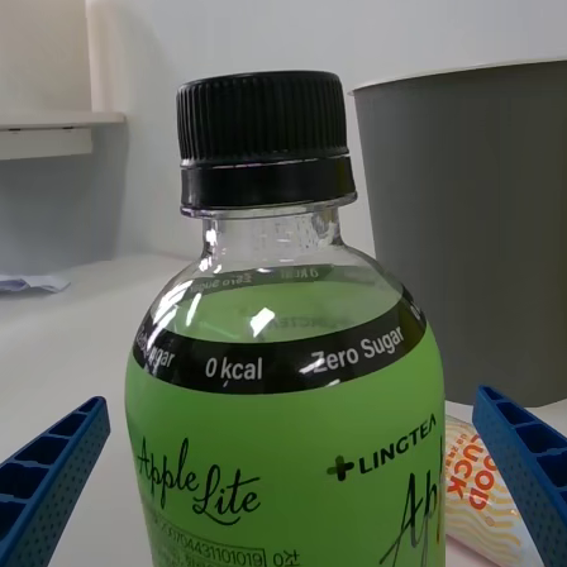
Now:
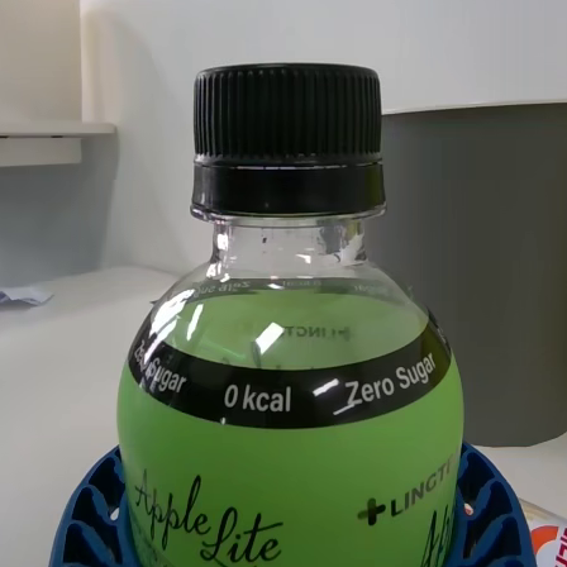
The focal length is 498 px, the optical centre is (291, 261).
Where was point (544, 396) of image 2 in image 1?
[554, 357]
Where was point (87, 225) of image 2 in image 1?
[101, 215]
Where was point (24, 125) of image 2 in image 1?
[36, 117]
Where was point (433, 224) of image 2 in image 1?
[438, 189]
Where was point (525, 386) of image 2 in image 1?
[535, 347]
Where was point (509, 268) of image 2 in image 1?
[515, 230]
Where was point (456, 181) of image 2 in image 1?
[459, 145]
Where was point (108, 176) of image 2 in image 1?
[119, 165]
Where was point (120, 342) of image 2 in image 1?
[138, 323]
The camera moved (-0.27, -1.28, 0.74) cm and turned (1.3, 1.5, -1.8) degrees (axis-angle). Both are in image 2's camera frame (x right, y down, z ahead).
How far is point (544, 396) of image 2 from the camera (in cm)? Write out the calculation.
Same point in image 1: (554, 357)
Lens distortion: small
Corrected for the turn = (554, 357) rotated by (-1.3, -1.5, 1.8) degrees = (535, 375)
Disparity in y = 375 - 396 = -21 px
Pixels from centre = 375 - 261 = 114 px
Depth = (focal length × move down - pixels from centre × move ahead) / disparity = (498 × (-1.28) - 114 × 0.74) / (-21) = (-637.44 - 84.36) / (-21) = -721.8 / (-21) = 34.4 cm
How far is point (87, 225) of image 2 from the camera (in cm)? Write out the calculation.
Same point in image 1: (101, 215)
Lens distortion: small
Corrected for the turn = (101, 215) rotated by (-1.3, -1.5, 1.8) degrees = (88, 220)
Disparity in y = 220 - 225 = -5 px, too small to triangulate
Depth by eye ≈ 102.7 cm
